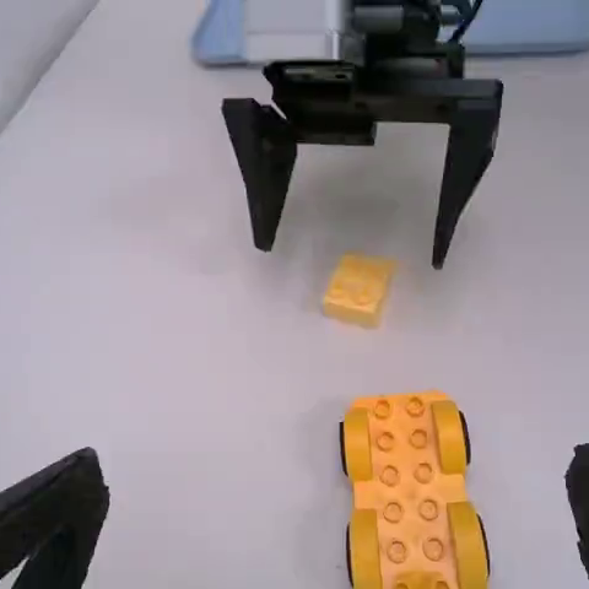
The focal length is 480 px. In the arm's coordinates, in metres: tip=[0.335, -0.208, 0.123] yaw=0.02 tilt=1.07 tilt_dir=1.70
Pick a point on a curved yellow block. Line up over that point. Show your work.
Curved yellow block: at (452, 444)
Spot straight below the gripper: (396, 553)
Error right in the picture ≈ 0.029 m
Error up in the picture ≈ 0.043 m
Picture right, in the arm's axes = (cos(yaw), sin(yaw)) = (cos(0.02), sin(0.02)) = (1.000, 0.020)
Picture up, in the arm's axes = (-sin(yaw), cos(yaw)) = (-0.020, 1.000)
Move = error right × picture right + error up × picture up = 0.029 × (1.000, 0.020) + 0.043 × (-0.020, 1.000) = (0.028, 0.044) m
New position = tip + move = (0.335, -0.208) + (0.028, 0.044) = (0.363, -0.164) m
Distance to move = √(0.028² + 0.044²) = 0.052 m
Already lined up (within 0.02 m)? 0.052 ≥ 0.02, so no
